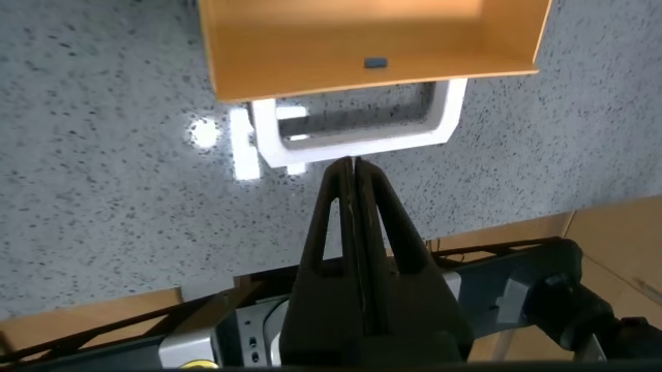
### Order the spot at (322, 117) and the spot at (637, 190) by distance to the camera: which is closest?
The spot at (322, 117).

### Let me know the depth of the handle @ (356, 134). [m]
About 0.24 m.

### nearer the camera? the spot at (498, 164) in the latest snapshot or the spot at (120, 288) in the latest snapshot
The spot at (120, 288) in the latest snapshot.

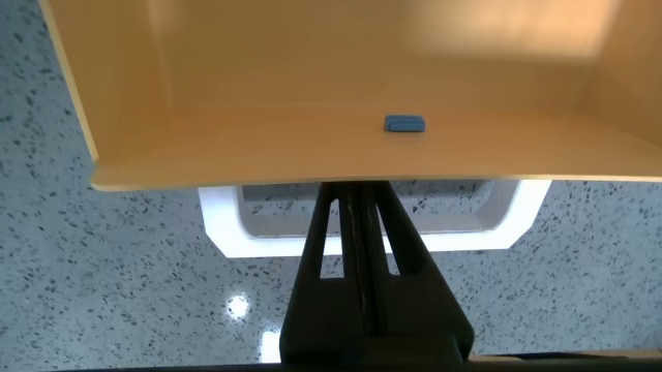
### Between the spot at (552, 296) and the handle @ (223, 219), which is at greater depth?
The spot at (552, 296).

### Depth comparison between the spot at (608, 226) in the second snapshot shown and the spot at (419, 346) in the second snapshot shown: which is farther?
The spot at (608, 226) in the second snapshot shown.

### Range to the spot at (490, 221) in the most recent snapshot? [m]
About 0.15 m.

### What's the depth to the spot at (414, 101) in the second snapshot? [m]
About 0.14 m.

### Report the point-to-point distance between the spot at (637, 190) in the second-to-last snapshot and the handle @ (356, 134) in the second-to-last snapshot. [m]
About 0.41 m.

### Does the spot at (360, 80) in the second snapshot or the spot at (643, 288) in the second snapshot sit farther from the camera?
The spot at (643, 288) in the second snapshot.

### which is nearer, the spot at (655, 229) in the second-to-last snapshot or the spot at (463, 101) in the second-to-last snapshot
The spot at (463, 101) in the second-to-last snapshot.

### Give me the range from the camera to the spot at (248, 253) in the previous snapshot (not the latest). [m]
About 0.29 m.

